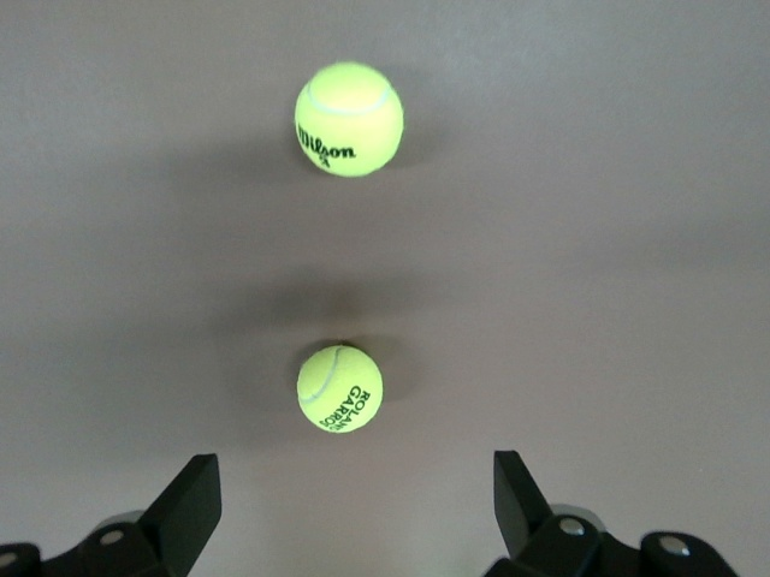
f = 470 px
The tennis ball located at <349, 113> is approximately 64 millimetres in width.
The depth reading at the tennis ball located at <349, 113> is 265 millimetres.
